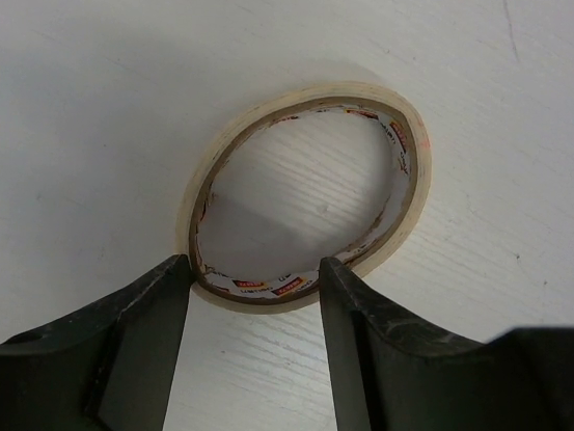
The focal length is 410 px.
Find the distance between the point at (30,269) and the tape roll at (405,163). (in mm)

159

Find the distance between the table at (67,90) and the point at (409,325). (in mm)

146

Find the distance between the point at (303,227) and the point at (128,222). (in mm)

72

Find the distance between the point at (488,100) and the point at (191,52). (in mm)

123

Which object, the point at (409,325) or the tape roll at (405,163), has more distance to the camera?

tape roll at (405,163)

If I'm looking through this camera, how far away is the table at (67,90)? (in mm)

151

